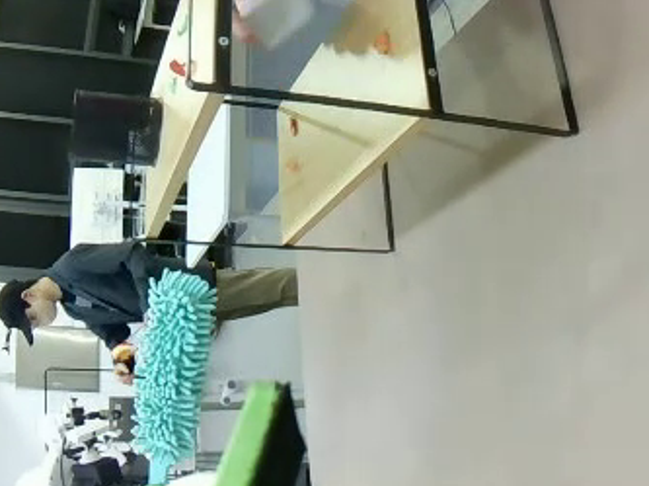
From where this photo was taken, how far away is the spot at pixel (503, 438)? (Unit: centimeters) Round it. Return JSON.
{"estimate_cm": 72}
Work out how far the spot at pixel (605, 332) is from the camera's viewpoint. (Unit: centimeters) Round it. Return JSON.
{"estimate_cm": 58}
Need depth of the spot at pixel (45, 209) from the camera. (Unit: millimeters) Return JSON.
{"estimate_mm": 4278}
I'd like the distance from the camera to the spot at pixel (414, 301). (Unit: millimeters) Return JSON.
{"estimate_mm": 937}
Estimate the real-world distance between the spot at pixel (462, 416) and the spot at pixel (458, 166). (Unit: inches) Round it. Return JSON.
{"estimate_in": 12}
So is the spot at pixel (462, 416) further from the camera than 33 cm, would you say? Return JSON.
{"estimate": true}
